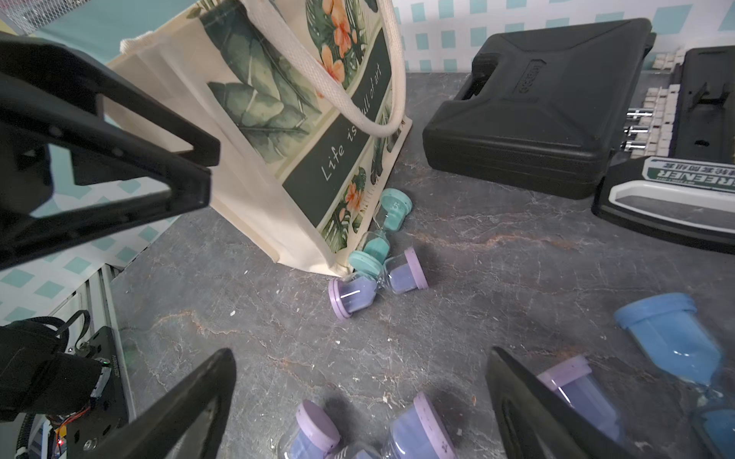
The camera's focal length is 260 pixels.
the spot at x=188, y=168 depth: 11.4 cm
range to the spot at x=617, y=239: 24.1 cm
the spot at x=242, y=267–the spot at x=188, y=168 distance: 32.4 cm
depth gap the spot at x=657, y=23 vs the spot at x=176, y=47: 18.5 cm
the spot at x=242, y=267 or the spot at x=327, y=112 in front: The spot at x=327, y=112
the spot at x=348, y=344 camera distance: 27.6 cm
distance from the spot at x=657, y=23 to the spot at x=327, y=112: 45.1 cm
